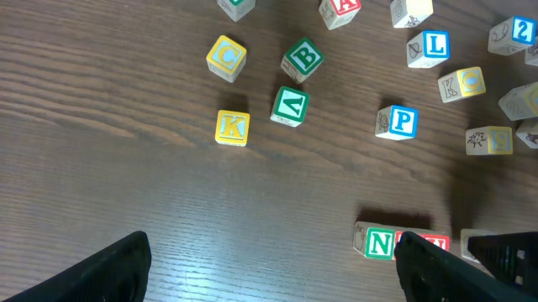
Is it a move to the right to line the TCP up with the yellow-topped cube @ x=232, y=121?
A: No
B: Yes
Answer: A
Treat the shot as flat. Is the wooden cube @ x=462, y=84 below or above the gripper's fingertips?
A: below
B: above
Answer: B
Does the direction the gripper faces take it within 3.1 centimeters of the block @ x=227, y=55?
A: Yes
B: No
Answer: B
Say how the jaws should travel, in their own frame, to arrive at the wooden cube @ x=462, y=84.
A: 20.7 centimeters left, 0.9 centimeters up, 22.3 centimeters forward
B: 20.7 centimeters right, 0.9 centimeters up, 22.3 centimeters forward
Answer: B
